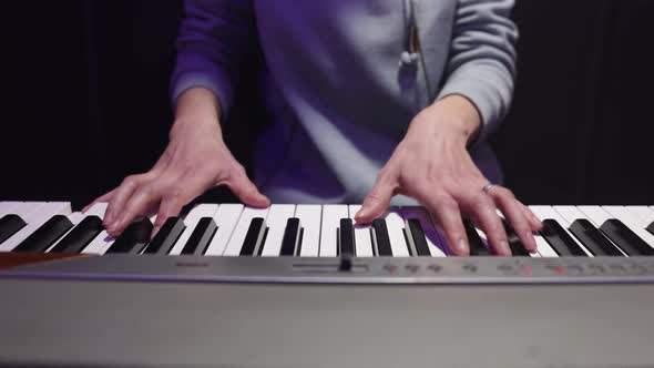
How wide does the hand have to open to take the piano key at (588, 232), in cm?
1.8 cm
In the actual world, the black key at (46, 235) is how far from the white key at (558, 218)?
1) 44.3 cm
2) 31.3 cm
1) 44.3 cm
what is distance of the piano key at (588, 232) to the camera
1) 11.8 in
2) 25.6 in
2) 25.6 in
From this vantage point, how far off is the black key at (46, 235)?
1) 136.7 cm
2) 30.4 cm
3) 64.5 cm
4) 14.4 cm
3) 64.5 cm
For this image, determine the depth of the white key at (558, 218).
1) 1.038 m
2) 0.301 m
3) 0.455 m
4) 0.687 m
4) 0.687 m
